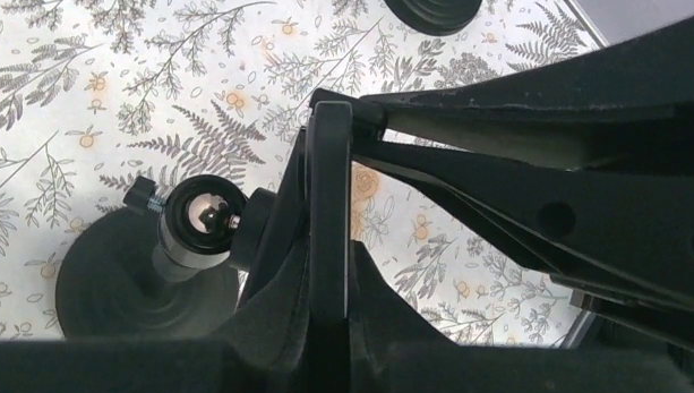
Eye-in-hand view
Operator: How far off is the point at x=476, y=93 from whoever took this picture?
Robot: about 0.134m
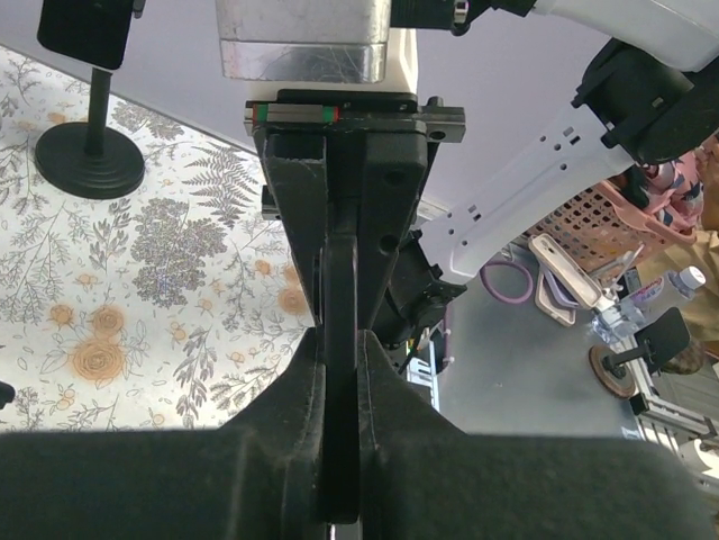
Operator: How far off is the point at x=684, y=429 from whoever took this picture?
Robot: about 0.780m
